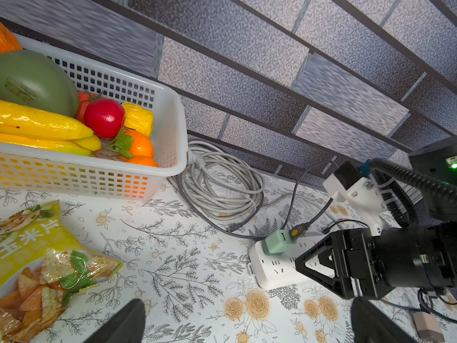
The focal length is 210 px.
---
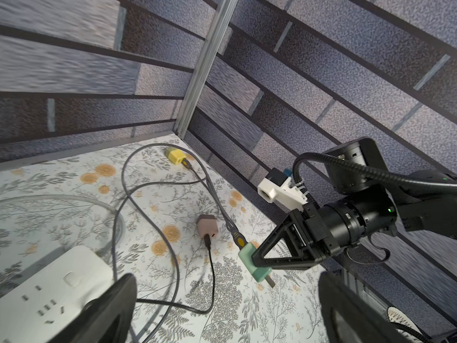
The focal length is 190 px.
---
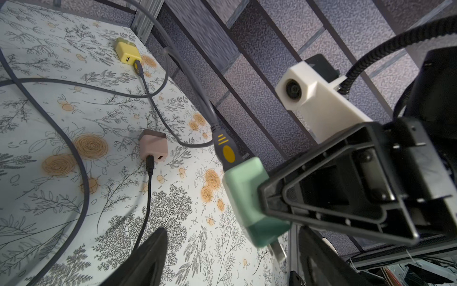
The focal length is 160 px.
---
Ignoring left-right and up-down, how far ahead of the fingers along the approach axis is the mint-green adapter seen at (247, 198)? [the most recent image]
0.7 centimeters
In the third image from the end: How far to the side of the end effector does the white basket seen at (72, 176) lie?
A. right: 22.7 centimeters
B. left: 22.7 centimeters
B.
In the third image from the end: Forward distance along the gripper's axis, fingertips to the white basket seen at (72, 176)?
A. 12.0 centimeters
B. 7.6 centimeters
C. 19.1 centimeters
C.
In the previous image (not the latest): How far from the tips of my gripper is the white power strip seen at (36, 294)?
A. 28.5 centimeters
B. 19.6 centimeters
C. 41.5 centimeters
A.
